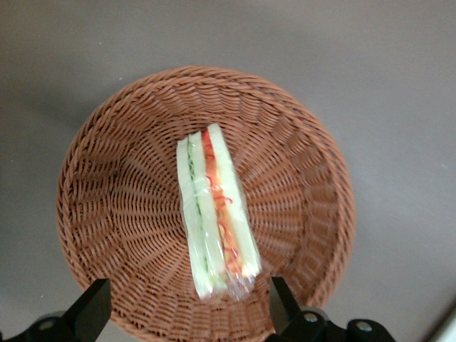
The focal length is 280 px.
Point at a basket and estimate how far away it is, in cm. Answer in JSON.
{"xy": [121, 192], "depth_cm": 30.6}
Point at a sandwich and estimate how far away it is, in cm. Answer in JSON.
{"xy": [214, 213], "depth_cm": 21.5}
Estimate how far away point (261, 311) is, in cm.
30.1
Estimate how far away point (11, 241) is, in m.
0.337
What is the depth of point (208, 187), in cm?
22.6
